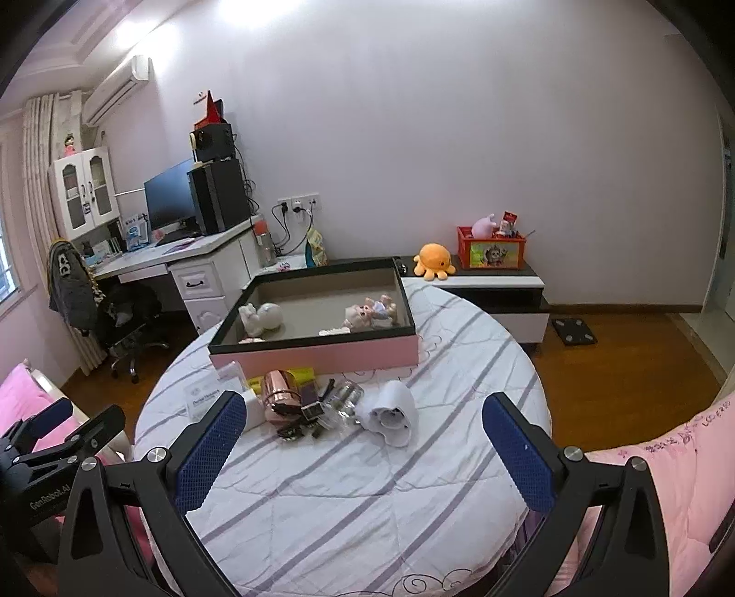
### Point (287, 161) and point (581, 278): distance? Answer in millimetres. Roughly is fine. Number only.
1889

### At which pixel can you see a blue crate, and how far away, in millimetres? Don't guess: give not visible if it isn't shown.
not visible

### How far is the orange plush from me, looking through this camera? Answer in millimetres. Roughly is fine. Number only. Don't guess: give not visible if it isn't shown.
1224

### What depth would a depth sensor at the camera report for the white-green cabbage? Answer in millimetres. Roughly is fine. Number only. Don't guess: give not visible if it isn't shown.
not visible

### How far away from the viewer does the rose-gold cylinder sit? Answer in millimetres. Roughly is fine. Number only. Don't guess: give not visible if it isn't shown.
292

### How far into the scene is the red crate, counting from the camera? Answer in millimetres. Roughly is fine. Number only. Don't guess: give not visible if it isn't shown.
1220

